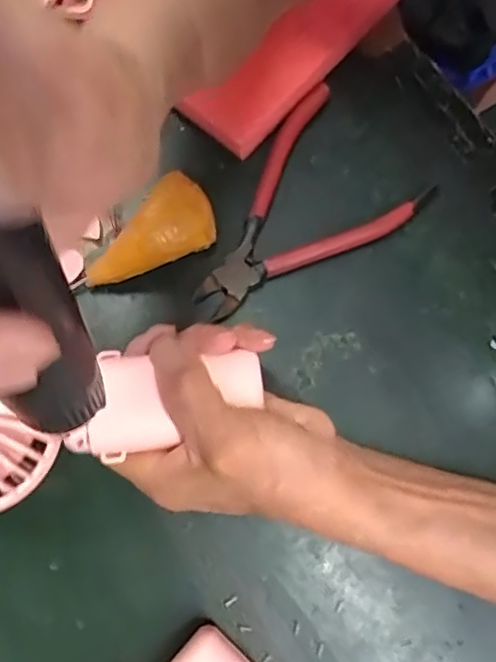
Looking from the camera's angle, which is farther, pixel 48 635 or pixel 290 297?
pixel 290 297

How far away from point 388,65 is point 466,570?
11.44 inches

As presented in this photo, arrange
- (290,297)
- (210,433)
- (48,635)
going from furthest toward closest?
(290,297) → (48,635) → (210,433)

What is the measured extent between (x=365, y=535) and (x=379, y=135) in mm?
235

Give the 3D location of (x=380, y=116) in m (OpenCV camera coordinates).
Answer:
(0.080, -0.130, 0.384)

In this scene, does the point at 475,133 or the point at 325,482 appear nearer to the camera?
the point at 325,482

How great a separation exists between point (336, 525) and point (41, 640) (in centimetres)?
16.2

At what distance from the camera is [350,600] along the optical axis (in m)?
0.316

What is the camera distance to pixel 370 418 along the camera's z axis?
0.339m

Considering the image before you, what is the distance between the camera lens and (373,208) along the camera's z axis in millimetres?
369

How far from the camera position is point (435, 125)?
0.379 m

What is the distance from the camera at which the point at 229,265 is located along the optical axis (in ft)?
1.130

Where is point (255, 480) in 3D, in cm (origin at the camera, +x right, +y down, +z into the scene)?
(0.3, 6.4, 26.2)

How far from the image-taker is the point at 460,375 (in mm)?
349

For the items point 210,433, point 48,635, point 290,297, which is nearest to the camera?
point 210,433

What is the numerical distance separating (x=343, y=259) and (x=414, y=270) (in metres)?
0.042

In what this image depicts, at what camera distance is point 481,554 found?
0.916 ft

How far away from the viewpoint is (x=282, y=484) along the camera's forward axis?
0.866ft

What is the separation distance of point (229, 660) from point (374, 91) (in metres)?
0.330

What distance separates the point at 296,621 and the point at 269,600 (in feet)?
0.055

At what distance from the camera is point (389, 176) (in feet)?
1.232

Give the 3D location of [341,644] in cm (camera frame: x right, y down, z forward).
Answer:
(4.7, 15.9, 31.2)

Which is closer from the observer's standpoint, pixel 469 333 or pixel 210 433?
pixel 210 433
